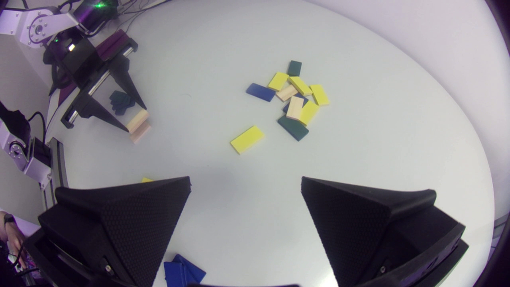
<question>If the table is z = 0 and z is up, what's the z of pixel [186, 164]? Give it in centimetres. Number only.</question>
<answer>0.0</answer>
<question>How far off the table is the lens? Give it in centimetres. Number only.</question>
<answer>21.6</answer>
